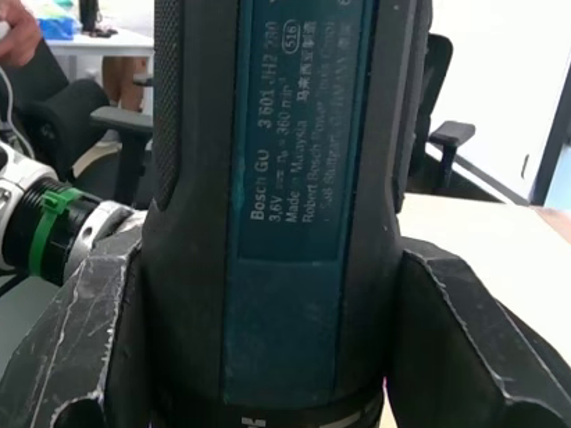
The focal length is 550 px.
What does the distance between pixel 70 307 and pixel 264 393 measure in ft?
0.093

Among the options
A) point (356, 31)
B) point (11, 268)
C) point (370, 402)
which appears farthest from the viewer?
point (11, 268)

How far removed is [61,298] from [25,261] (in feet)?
0.856

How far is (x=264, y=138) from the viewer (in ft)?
0.212

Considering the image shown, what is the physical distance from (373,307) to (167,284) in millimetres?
28

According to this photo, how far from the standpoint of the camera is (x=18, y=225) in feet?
0.970

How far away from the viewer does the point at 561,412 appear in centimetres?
6.1

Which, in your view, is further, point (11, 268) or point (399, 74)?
point (11, 268)

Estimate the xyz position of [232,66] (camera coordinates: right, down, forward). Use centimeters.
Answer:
(-0.6, -1.7, 6.3)

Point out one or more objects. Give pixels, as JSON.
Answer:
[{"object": "person", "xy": [17, 24]}]

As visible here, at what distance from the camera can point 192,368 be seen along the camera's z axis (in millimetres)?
76

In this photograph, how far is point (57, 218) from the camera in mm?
300

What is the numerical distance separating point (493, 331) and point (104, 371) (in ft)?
0.146

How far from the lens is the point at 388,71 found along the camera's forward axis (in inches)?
2.56

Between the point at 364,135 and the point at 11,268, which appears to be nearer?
the point at 364,135

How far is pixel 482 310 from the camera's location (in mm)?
70

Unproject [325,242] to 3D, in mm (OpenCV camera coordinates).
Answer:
(5, 3, 70)

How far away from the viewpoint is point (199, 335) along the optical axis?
7.4cm
